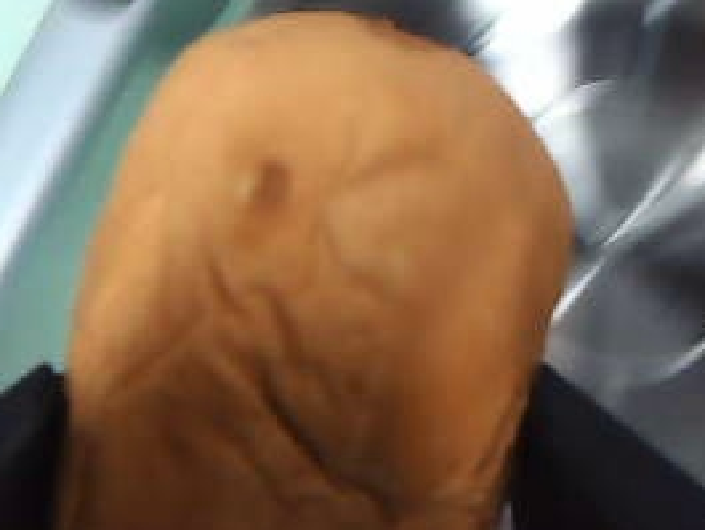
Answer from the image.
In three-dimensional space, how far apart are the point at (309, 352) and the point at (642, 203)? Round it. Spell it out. Sixteen centimetres
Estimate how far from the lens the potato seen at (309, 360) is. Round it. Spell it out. Ten centimetres
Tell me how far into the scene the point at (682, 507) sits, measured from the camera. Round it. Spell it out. Nine centimetres
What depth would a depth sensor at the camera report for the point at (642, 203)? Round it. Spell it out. Twenty-five centimetres
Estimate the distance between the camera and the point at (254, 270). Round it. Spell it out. Ten centimetres
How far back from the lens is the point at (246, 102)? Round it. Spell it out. Eleven centimetres
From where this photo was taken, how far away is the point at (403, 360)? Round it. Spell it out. Ten centimetres
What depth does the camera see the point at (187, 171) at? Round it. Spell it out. Eleven centimetres
